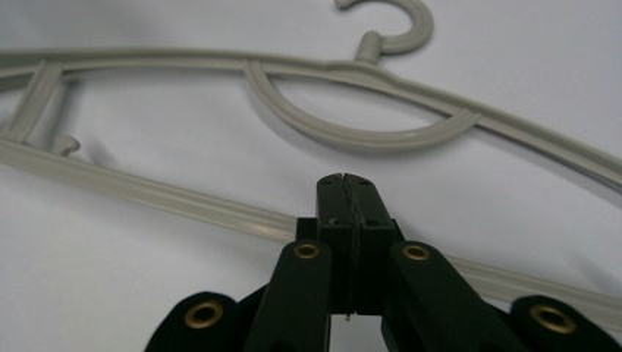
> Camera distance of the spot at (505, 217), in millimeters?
Roughly 140 millimeters from the viewpoint.
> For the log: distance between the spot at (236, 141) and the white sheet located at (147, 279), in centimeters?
It's about 7.4 centimeters.
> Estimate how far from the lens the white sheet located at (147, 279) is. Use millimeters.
130 millimeters, roughly.
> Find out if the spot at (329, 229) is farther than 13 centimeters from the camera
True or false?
false
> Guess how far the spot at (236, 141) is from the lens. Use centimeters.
Maybe 16.2 centimeters.
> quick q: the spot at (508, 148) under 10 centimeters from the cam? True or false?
false
